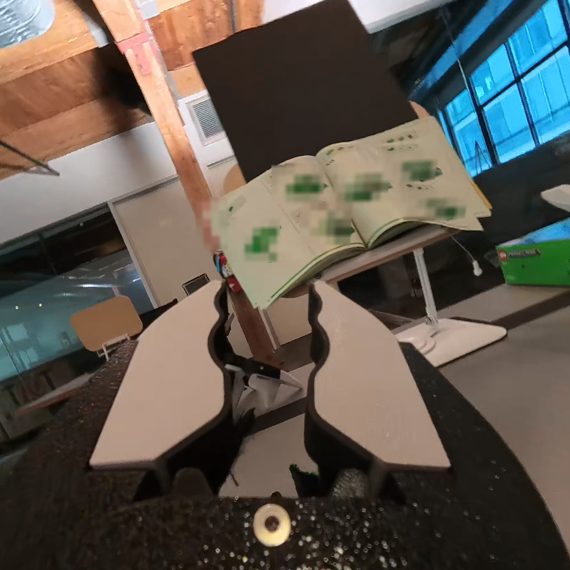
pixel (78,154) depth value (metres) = 3.60
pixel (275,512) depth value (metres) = 0.05
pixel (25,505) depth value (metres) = 0.05
